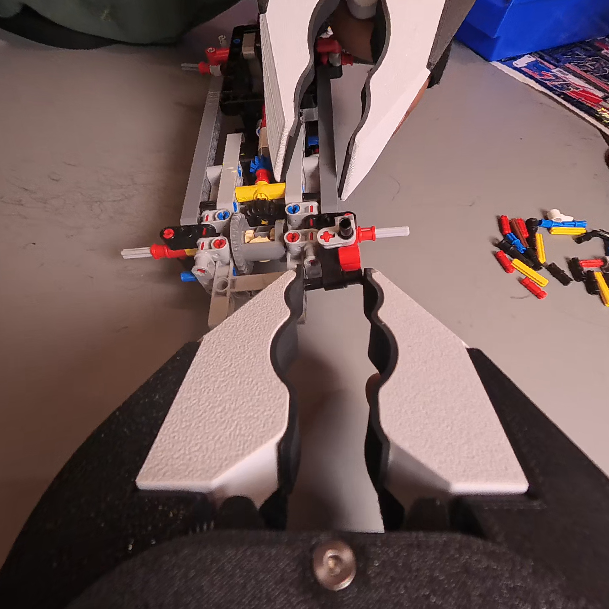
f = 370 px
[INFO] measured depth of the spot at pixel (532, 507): 2.2 in.
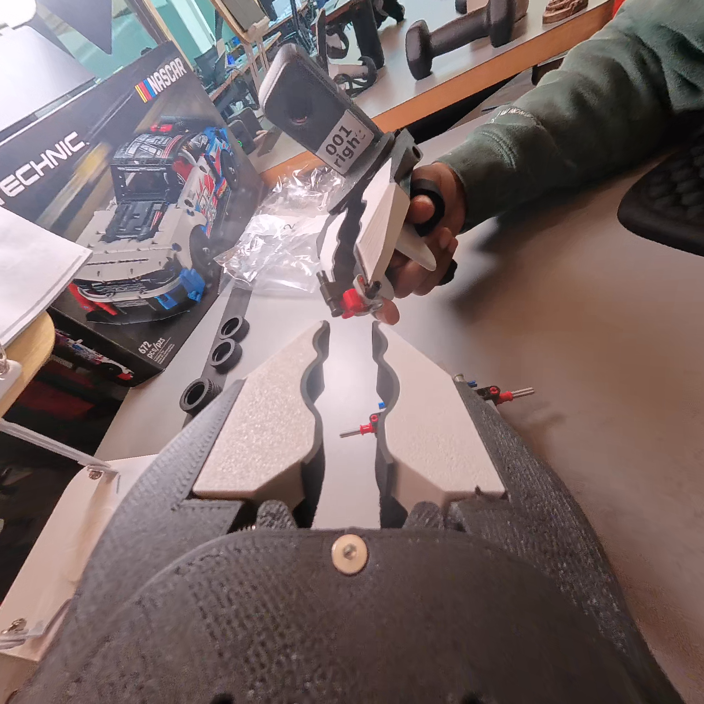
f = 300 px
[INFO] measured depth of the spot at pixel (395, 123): 19.5 in.
